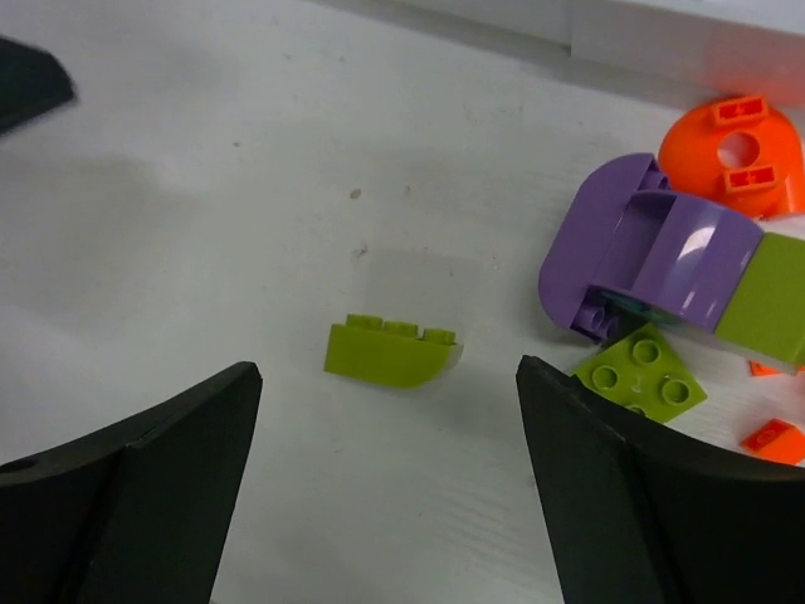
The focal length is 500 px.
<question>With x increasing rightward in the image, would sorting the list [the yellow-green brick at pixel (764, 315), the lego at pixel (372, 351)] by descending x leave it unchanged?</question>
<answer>yes</answer>
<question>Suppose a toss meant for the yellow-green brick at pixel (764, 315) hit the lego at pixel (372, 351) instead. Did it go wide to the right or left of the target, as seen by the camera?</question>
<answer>left</answer>
